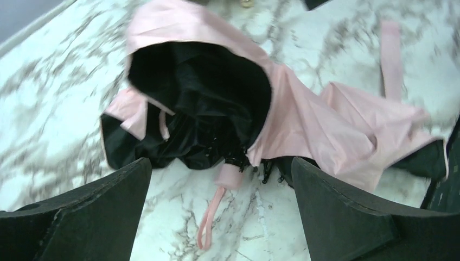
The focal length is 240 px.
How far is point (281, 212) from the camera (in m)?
0.290
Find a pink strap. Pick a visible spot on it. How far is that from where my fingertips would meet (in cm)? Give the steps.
Where the fingertips would meet: at (220, 163), depth: about 14.9 cm
Pink strap: at (390, 38), depth: about 38.9 cm
Forward = object depth - fingertip depth = 38.9 - 14.9 = 24.0 cm
Right of the fingertips: about 27.2 cm
Down from the fingertips: about -17.7 cm
Distance = sqrt(forward^2 + right^2 + down^2) = sqrt(24.0^2 + 27.2^2 + (-17.7)^2) = 40.4 cm
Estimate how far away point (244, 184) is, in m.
0.308
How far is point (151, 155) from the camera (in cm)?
30.1
